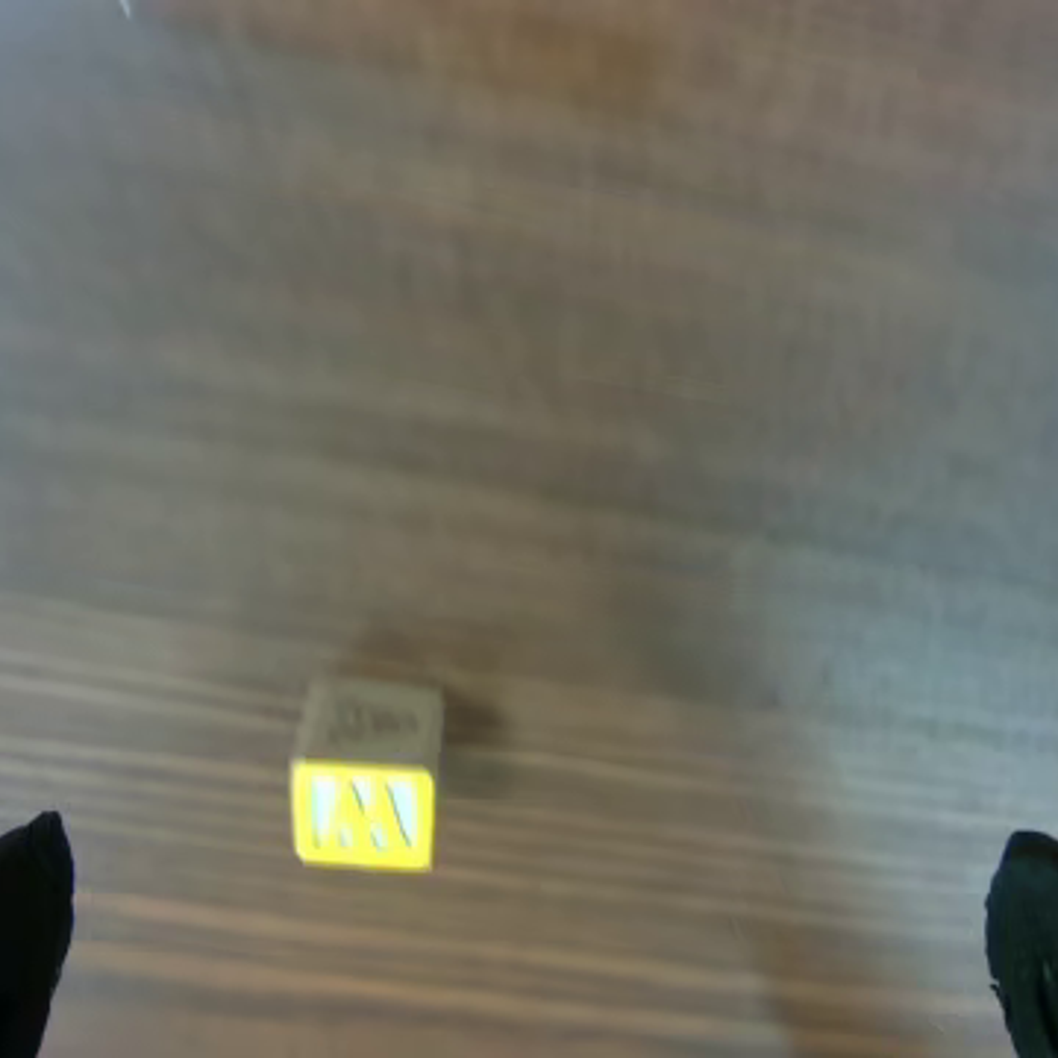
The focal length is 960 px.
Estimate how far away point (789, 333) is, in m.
0.186
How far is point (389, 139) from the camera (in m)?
0.167
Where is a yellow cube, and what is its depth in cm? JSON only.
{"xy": [368, 750], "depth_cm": 20.3}
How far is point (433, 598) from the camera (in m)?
0.214
